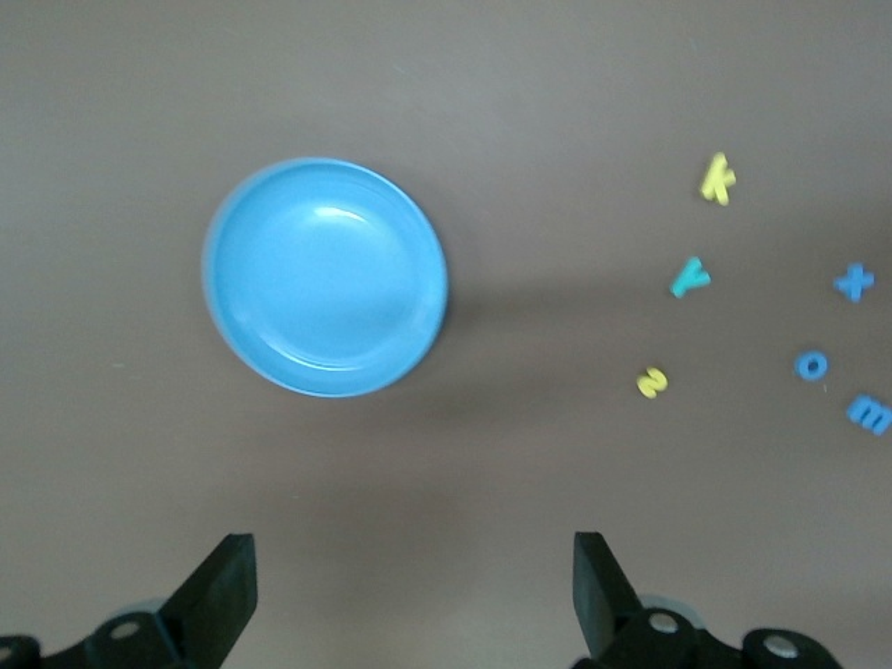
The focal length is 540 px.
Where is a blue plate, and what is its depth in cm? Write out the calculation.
Position in the image: (326, 285)
Endpoints: (204, 278), (446, 278)
Size in pixels = 446 - 204 = 242 px
Real size ~ 20.0 cm
Distance = focal length * real size / size in pixels = 540 * 20.0 / 242 = 44.6 cm
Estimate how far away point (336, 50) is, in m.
0.423
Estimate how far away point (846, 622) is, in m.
0.556
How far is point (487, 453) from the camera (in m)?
0.510
